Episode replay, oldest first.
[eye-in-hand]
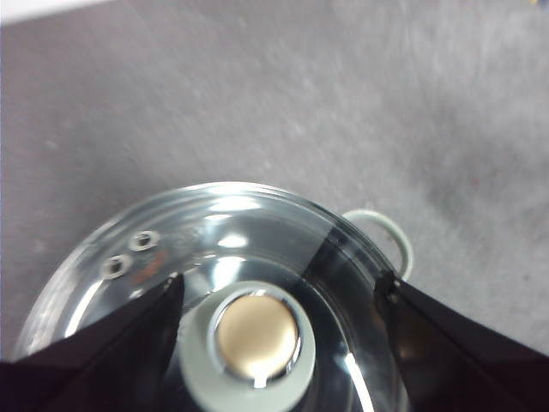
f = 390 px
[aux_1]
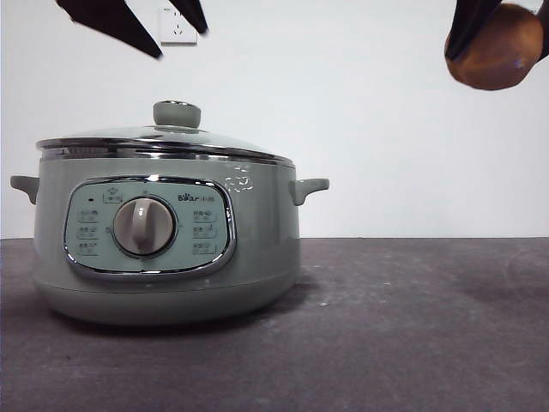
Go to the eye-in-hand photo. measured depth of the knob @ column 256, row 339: 0.19 m
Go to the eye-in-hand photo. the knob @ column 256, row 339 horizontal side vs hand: left
